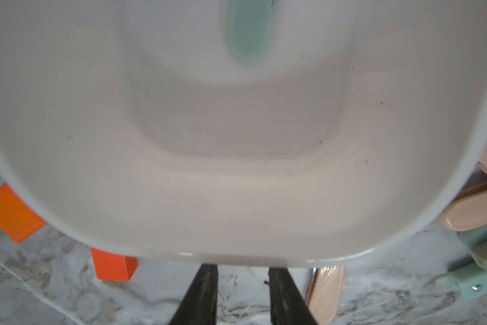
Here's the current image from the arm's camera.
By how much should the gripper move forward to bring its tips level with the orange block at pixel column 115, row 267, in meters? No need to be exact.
0.03 m in the pointing direction.

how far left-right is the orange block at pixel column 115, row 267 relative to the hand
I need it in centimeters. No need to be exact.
Roughly 9 cm to the left for the orange block at pixel column 115, row 267.

